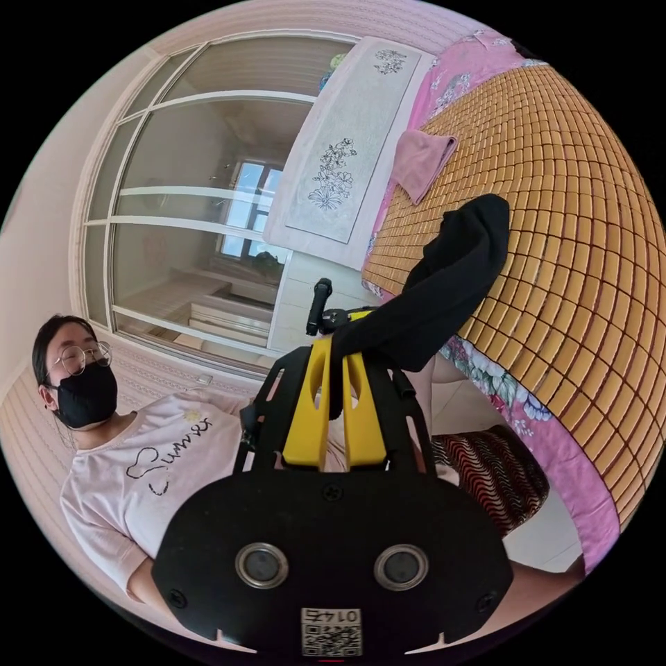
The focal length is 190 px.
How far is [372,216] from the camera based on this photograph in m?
0.82

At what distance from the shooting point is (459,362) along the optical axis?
29.1 centimetres

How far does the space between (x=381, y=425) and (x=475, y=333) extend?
0.863 ft

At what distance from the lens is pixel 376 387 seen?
82 mm

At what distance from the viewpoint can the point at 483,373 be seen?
0.755 ft

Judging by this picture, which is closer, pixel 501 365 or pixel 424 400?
pixel 501 365

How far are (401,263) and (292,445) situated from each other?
1.913 ft

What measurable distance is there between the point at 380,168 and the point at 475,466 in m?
1.18

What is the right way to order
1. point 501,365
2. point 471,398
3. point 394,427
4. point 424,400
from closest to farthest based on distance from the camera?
1. point 394,427
2. point 501,365
3. point 424,400
4. point 471,398

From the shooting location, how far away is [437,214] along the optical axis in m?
0.38

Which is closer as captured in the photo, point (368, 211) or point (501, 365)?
point (501, 365)

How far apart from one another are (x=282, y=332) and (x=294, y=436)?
1.31m

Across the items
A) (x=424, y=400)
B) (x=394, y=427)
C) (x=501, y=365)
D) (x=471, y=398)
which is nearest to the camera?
(x=394, y=427)

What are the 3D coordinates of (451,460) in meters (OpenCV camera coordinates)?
(0.260, 0.262, 0.326)

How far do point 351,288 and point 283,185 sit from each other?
2.221ft

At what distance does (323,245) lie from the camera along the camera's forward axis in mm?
897

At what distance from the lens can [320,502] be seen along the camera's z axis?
0.136 feet

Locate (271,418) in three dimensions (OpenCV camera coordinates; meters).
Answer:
(-0.023, 0.030, 0.069)

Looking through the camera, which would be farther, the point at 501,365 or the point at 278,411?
the point at 501,365

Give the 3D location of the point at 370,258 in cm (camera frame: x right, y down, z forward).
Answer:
(17.1, -36.4, 81.3)

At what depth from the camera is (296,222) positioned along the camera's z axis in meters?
0.85

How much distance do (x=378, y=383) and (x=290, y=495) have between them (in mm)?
57

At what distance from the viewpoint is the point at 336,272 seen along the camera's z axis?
106.4 centimetres
